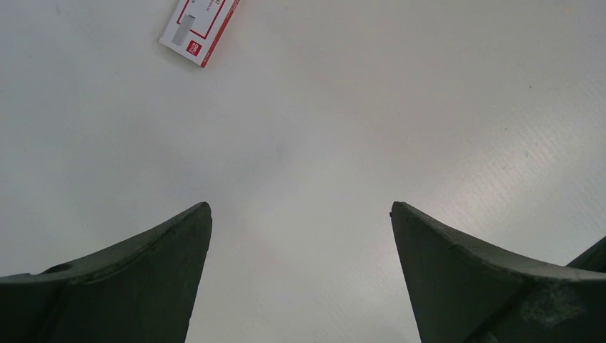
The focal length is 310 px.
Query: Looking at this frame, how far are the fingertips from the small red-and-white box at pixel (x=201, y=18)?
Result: about 19.0 centimeters
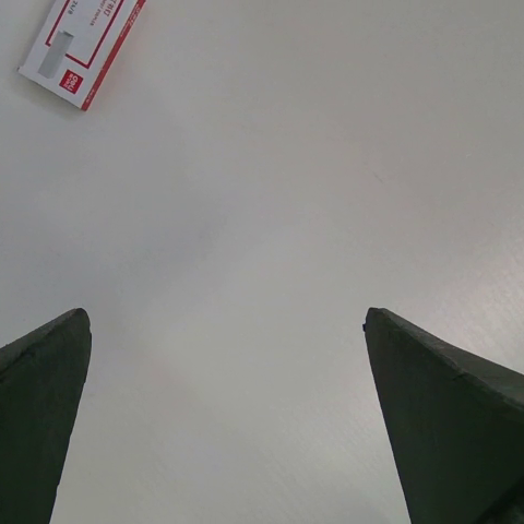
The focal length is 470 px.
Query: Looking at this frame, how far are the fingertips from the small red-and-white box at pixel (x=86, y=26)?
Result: about 19.1 centimeters
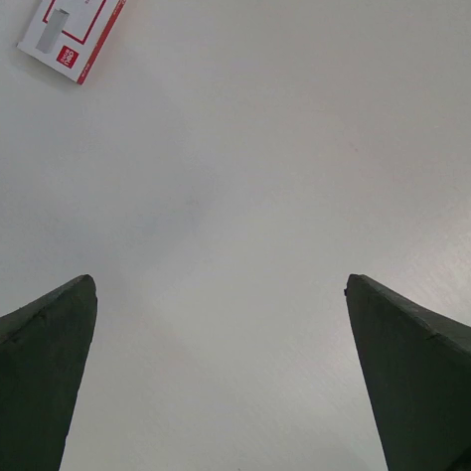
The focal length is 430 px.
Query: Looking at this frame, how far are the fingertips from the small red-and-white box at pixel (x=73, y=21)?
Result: about 18.8 centimeters
